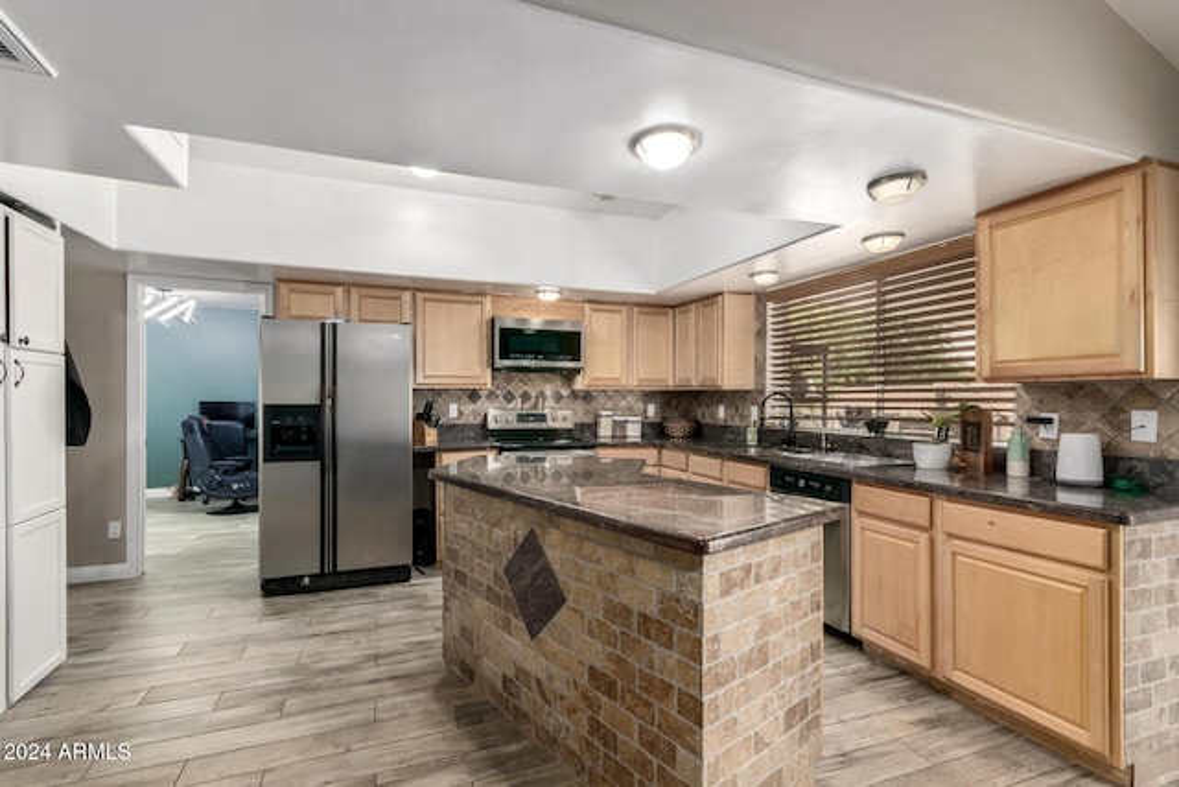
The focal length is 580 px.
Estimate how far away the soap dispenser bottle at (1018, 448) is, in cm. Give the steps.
Edges: (1018, 424), (1018, 478)
Real size ≈ 25.0 cm
Size in the image = 478 − 424 = 54 px
Depth = focal length × real size / size in the image = 580 × 25.0 / 54 = 268.5 cm
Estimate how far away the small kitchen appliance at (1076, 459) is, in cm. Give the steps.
Edges: (1079, 432), (1079, 486)
Real size ≈ 22.4 cm
Size in the image = 486 − 432 = 54 px
Depth = focal length × real size / size in the image = 580 × 22.4 / 54 = 240.6 cm
